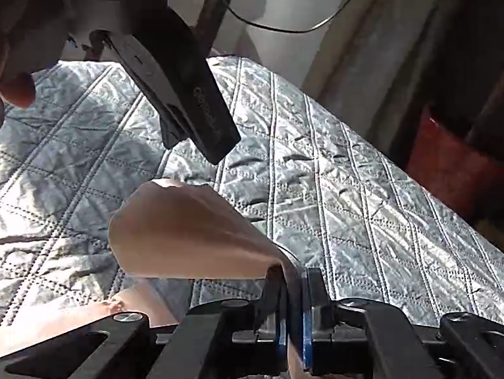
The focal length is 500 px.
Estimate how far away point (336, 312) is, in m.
0.10
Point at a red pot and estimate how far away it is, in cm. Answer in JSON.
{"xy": [450, 168], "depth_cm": 99.3}
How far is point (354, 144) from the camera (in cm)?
61.3
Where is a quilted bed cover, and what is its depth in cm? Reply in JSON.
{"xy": [0, 231], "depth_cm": 26.8}
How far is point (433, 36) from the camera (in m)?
1.10
